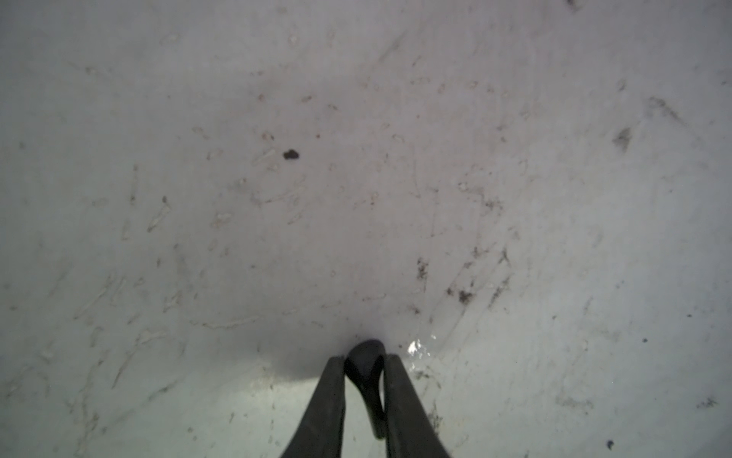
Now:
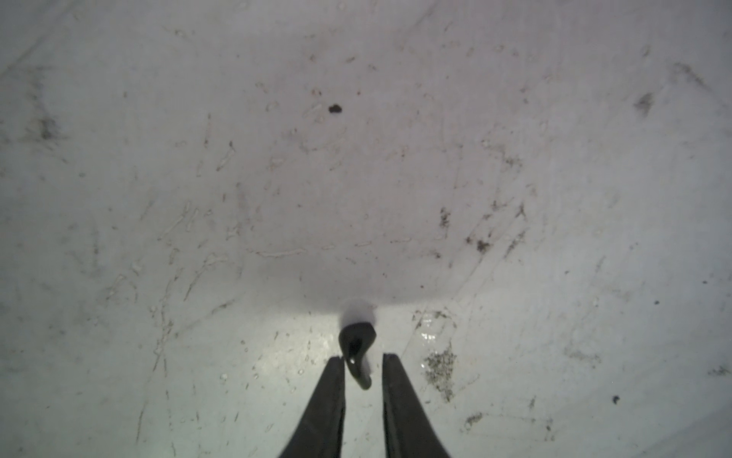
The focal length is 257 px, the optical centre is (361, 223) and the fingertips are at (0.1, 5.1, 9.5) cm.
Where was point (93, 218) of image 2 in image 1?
out of view
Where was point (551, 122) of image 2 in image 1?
[531, 161]
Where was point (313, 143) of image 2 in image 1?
[266, 194]
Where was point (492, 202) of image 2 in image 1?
[473, 248]
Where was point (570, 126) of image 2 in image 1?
[551, 165]
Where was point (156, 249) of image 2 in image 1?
[72, 330]
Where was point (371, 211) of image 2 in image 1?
[338, 267]
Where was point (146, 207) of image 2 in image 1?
[57, 280]
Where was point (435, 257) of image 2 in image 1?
[414, 312]
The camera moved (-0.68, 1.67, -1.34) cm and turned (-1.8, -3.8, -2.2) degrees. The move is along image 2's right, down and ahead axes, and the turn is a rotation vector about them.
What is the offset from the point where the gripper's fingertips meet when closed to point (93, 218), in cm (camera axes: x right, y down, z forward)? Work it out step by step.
Match in image 1: out of view, so can't triangulate
Depth ≈ 10.1 cm
Right of the camera = (x − centre x) × depth ÷ focal length = (93 − 361) × 10.1 ÷ 257 = -10.5 cm
Down from the camera = (y − centre y) × depth ÷ focal length = (218 − 223) × 10.1 ÷ 257 = -0.2 cm
Offset = (right, down, depth) − fingertips = (-10.5, -0.2, 10.1) − (0.1, 5.1, 9.5) = (-10.6, -5.3, 0.6) cm
Between the fingers? no
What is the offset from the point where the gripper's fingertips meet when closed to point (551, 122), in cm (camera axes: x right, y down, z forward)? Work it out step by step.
Match in image 1: (531, 161)
Lens distortion: small
Corrected for the turn = (531, 161) rotated by (1.8, 3.8, 2.2) degrees = (561, 156)
Disparity in y = 156 − 122 = 34 px
Pixels from centre = 156 − 223 = -67 px
Depth = (focal length × move down − pixels from centre × move ahead) ÷ disparity = (257 × 1.67 − (-67) × (-1.34)) ÷ 34 = (429.19 − 89.78) ÷ 34 = 339.41 ÷ 34 = 10.0 cm
Right of the camera ≈ 7.4 cm
Down from the camera ≈ -3.7 cm
Offset = (right, down, depth) − fingertips = (7.4, -3.7, 10.0) − (0.1, 5.1, 9.5) = (7.3, -8.8, 0.5) cm
Between the fingers? no
